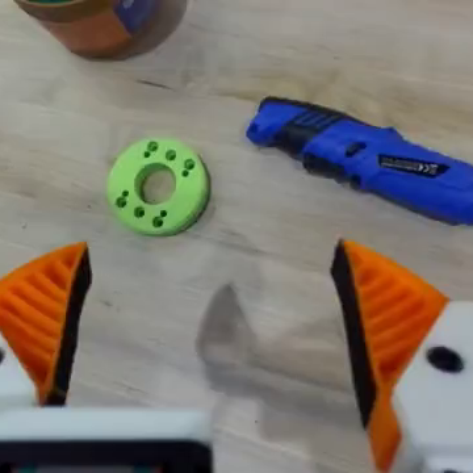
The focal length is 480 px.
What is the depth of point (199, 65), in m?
0.46
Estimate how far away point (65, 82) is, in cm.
48.3
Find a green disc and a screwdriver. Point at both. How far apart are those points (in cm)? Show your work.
Green disc: pixel (159, 187), depth ~ 44.1 cm
Screwdriver: pixel (375, 158), depth ~ 37.4 cm
Gap across the image ~ 17.4 cm
Depth gap = 44.1 - 37.4 = 6.7 cm
Distance = sqrt(gap across the image**2 + depth gap**2) = sqrt(17.4**2 + 6.7**2) = 18.6 cm
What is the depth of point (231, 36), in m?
0.46
